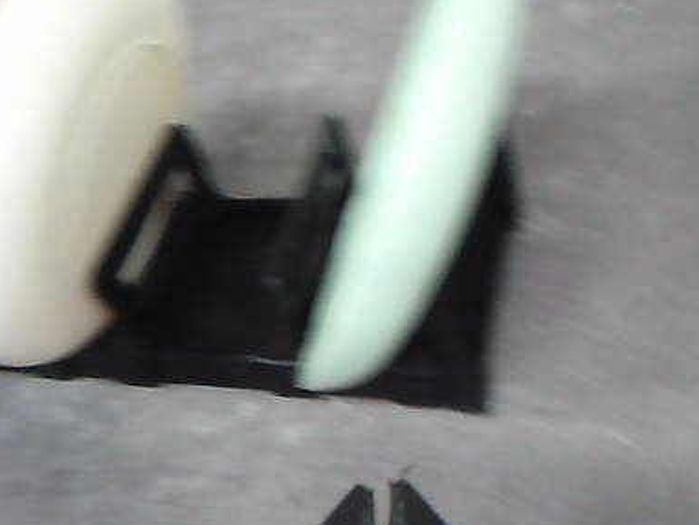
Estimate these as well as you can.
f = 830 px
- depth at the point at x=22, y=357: 361mm
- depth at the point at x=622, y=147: 435mm
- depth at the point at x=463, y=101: 242mm
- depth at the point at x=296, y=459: 368mm
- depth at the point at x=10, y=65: 298mm
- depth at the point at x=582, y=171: 432mm
